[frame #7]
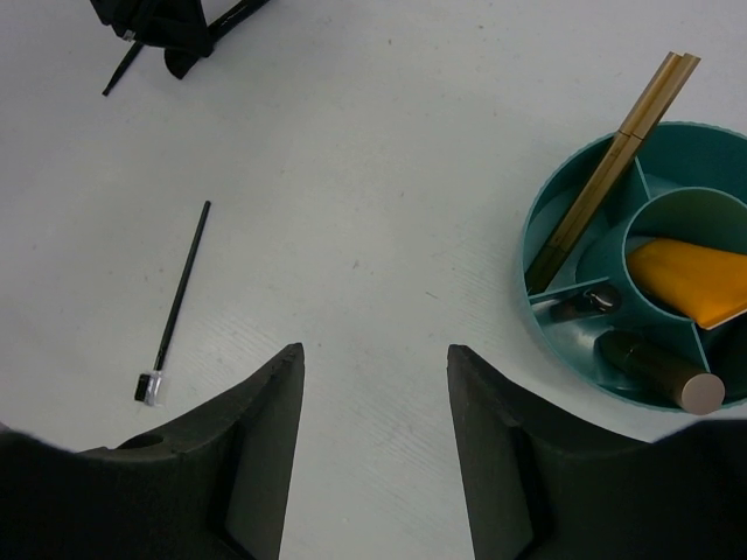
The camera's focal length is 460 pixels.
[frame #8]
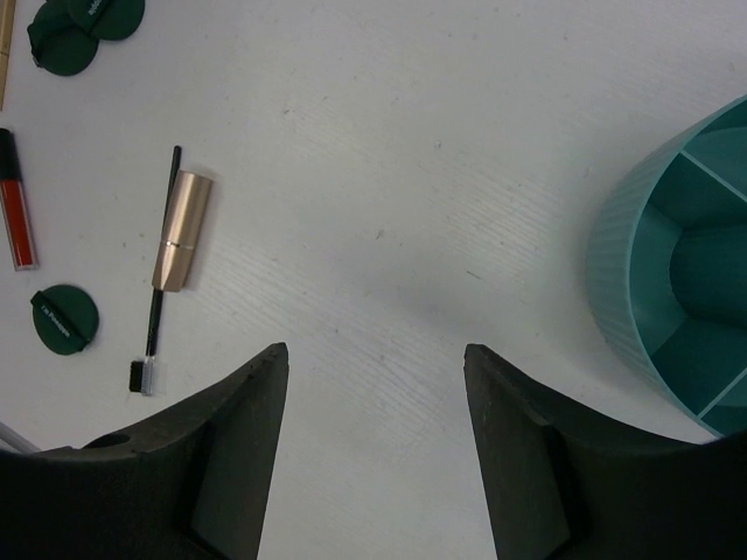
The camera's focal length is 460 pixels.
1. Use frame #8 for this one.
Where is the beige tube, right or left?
left
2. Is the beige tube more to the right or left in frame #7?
right
